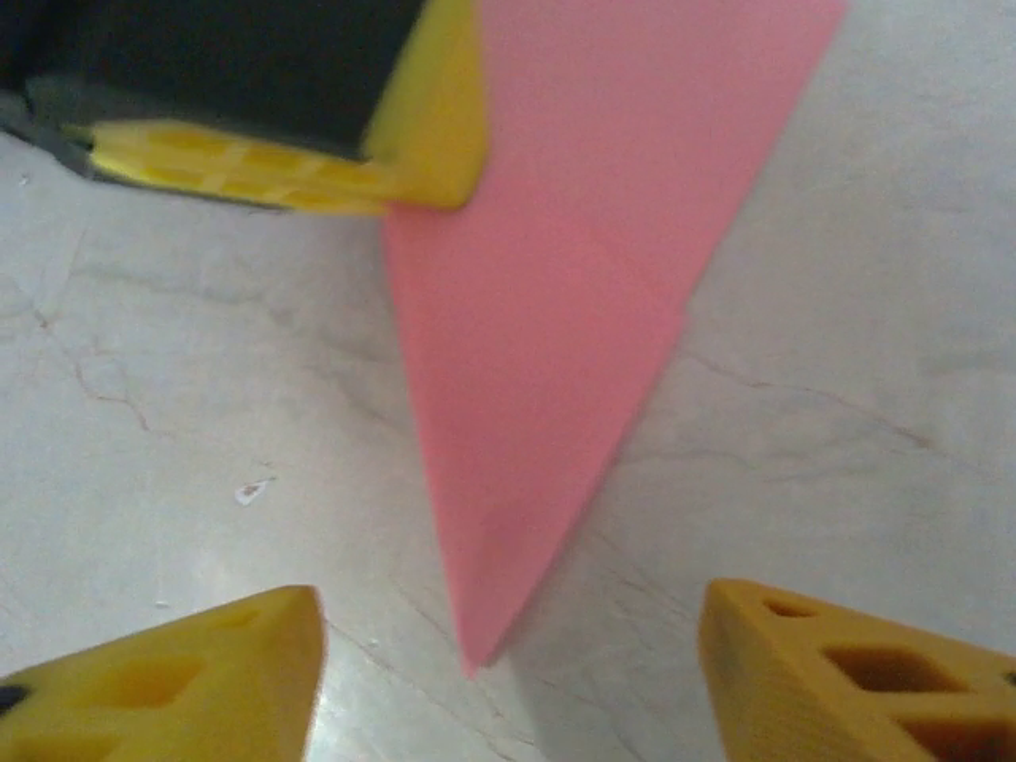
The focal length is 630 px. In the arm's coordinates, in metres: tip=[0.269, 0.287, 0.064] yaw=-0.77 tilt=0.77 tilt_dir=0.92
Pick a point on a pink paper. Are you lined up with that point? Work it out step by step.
Pink paper: at (640, 111)
Where the gripper would land if lowered vertically: (536, 604)
Offset right in the image ≈ 0.031 m
Offset up in the image ≈ 0.122 m
Image right, in the arm's axes = (cos(yaw), sin(yaw)) = (cos(-0.77), sin(-0.77)) = (0.718, -0.696)
Image up, in the arm's axes = (-sin(yaw), cos(yaw)) = (0.696, 0.718)
Move = offset right × image right + offset up × image up = 0.031 × (0.718, -0.696) + 0.122 × (0.696, 0.718) = (0.107, 0.066) m
New position = tip + move = (0.269, 0.287) + (0.107, 0.066) = (0.376, 0.353) m
Distance to move = √(0.107² + 0.066²) = 0.126 m
Lined up (within 0.02 m)? 0.126 ≥ 0.02, so no
